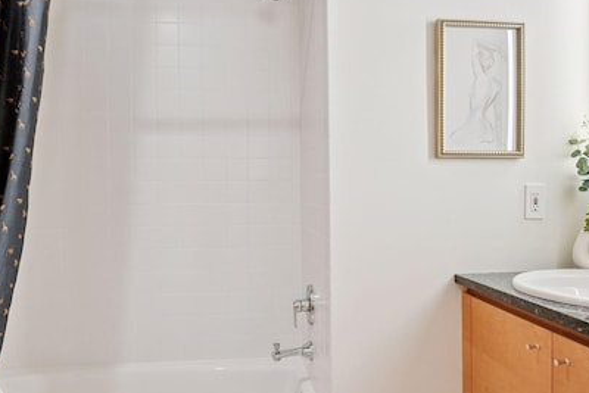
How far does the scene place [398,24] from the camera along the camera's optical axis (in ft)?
5.43

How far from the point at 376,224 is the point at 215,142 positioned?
95 cm

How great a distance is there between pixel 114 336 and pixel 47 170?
79cm

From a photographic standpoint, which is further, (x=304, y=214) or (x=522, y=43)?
(x=304, y=214)

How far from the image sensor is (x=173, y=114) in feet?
7.33

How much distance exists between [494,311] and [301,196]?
105 cm

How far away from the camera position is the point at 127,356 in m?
2.21

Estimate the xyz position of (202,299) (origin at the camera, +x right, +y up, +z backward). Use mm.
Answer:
(-425, -476, -2258)

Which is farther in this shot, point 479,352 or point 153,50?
point 153,50

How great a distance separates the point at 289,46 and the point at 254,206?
0.77 metres

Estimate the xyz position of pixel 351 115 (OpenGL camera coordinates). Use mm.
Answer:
(188, 269, -1634)

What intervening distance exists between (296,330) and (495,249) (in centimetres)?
99

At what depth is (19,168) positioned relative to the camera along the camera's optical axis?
58.0 inches

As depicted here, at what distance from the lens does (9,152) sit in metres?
1.52

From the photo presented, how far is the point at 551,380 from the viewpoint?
3.89 ft

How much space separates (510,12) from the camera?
1694 mm

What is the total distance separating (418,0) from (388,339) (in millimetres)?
1144

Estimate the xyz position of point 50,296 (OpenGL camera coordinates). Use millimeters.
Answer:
(-1075, -442, -2155)

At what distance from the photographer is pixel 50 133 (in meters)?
2.15

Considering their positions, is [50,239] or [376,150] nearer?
[376,150]

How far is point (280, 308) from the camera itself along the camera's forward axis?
7.58ft
